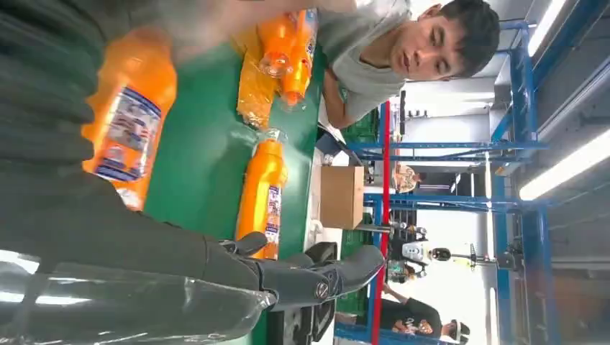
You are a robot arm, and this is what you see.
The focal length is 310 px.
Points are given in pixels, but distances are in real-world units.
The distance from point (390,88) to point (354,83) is 11.4 centimetres.
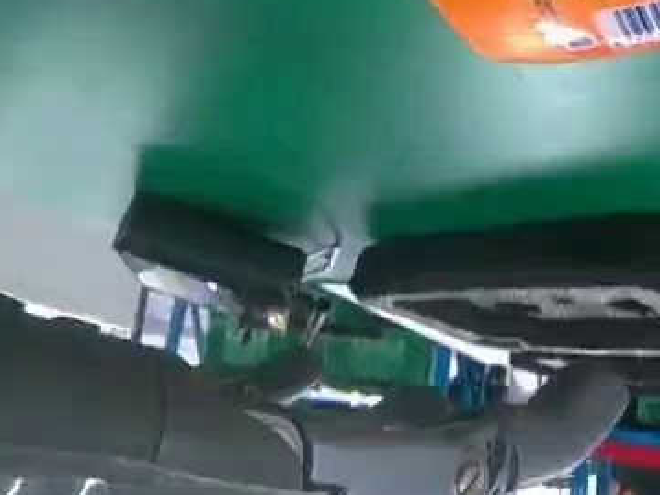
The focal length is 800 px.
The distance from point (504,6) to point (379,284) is 44.1 centimetres.
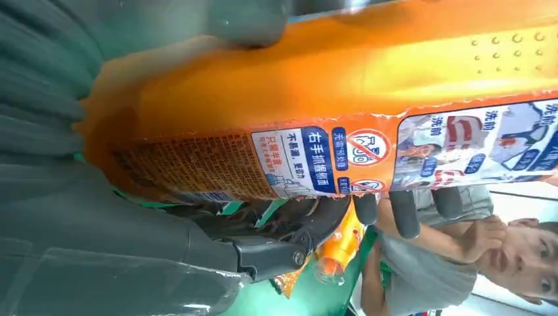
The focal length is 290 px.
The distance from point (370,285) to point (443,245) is 25.7 centimetres.
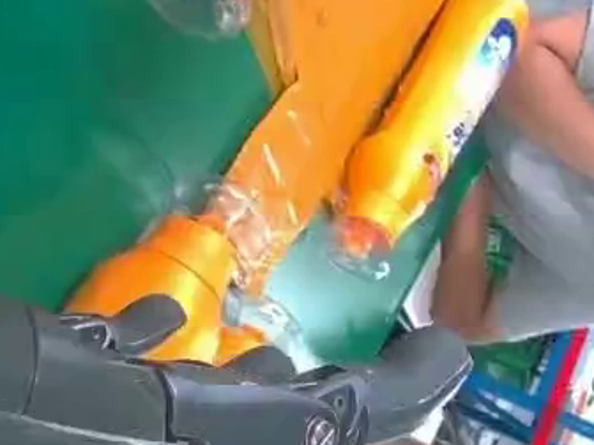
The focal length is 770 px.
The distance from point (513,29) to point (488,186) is 33.4 centimetres.
